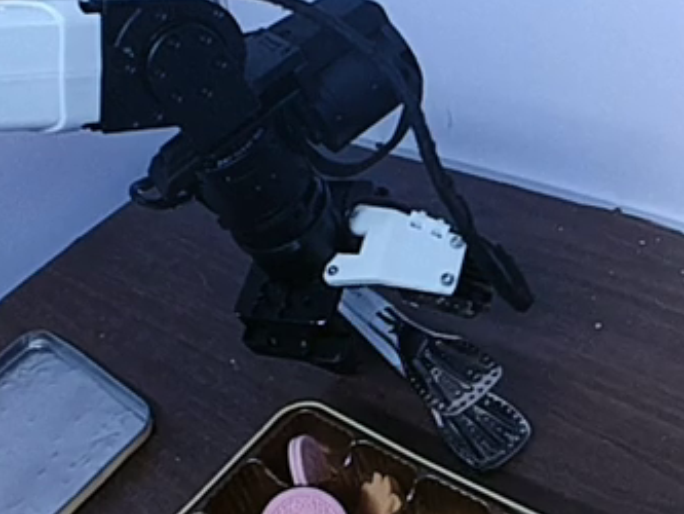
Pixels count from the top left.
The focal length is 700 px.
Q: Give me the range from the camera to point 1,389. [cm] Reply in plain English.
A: Depth: 52.7 centimetres.
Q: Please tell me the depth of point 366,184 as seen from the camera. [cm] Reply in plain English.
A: The camera is 42.4 centimetres from point 366,184.
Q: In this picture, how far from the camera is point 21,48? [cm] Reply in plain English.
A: Looks like 24.9 centimetres.
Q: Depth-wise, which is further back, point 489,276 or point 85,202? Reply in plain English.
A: point 85,202
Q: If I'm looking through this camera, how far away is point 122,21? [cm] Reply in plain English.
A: The depth is 26.4 centimetres.
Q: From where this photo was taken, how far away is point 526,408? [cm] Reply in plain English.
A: Approximately 42.6 centimetres.
